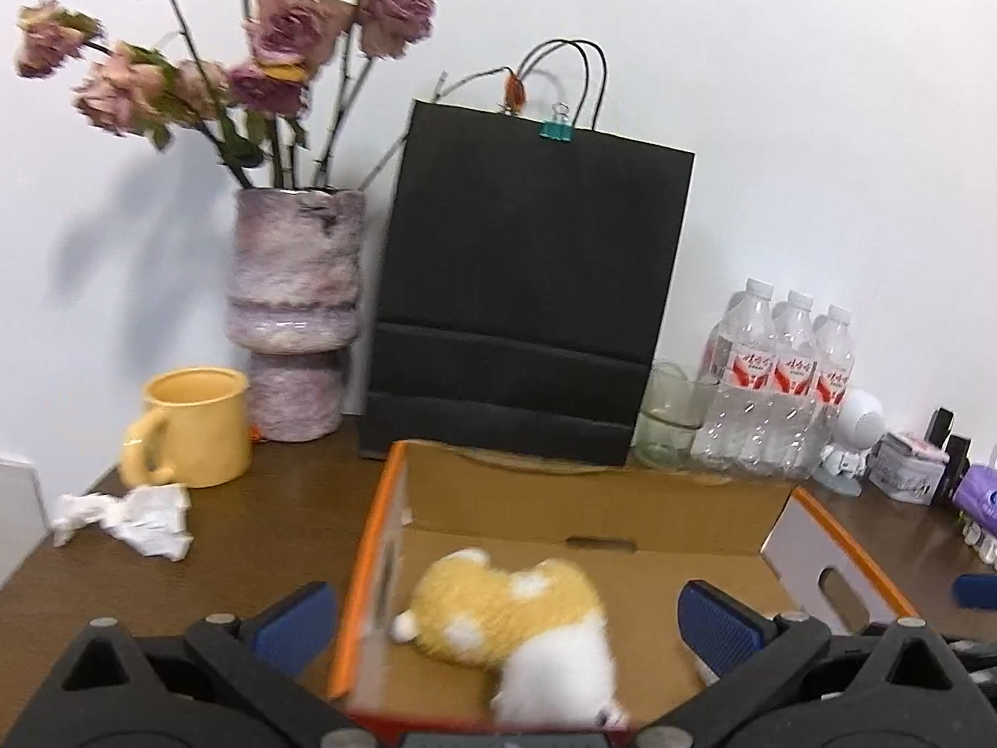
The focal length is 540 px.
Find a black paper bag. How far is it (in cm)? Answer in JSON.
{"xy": [526, 288], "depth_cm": 45.2}
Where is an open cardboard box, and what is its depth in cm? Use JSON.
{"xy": [583, 504], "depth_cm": 40.4}
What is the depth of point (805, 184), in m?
0.515
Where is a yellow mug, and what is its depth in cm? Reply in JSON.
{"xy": [191, 425], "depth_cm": 37.0}
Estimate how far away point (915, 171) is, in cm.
49.8
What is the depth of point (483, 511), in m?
0.400
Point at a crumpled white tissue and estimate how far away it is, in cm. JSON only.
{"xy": [130, 519], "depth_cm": 31.6}
